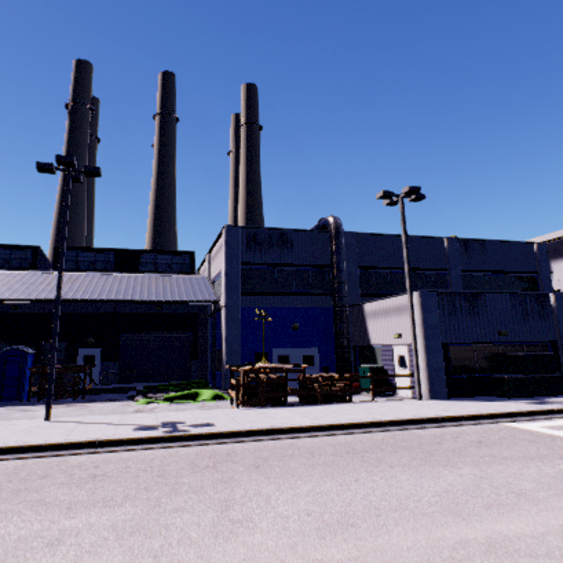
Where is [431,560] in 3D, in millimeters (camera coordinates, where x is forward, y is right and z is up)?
(5877, 1878, -3492)

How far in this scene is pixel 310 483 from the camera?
9171mm

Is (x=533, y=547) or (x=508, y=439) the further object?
(x=508, y=439)

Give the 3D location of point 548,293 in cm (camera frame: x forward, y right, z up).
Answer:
(2372, 1407, -60)

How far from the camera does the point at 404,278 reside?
101 feet

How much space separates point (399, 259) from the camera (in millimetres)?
30741

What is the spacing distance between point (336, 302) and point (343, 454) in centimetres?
1658

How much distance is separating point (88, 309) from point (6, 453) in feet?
67.8

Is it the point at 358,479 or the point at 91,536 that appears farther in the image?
the point at 358,479

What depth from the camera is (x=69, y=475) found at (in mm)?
10018

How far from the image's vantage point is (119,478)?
32.0 feet

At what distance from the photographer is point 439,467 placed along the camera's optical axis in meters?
10.3

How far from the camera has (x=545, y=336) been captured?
23.2 m

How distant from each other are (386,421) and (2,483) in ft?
35.7

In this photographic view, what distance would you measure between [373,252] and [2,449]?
23.8m

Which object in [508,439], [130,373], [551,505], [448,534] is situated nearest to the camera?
[448,534]

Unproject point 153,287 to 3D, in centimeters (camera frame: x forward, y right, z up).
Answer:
(2968, -868, -33)

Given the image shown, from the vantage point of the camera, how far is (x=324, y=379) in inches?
785

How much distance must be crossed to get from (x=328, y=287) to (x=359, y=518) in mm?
22043

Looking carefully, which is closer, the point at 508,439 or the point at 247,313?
the point at 508,439

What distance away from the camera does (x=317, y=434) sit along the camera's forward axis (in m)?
14.0

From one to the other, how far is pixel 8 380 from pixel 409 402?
21113 millimetres

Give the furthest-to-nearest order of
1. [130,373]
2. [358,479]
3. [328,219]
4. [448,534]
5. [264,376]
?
[130,373], [328,219], [264,376], [358,479], [448,534]
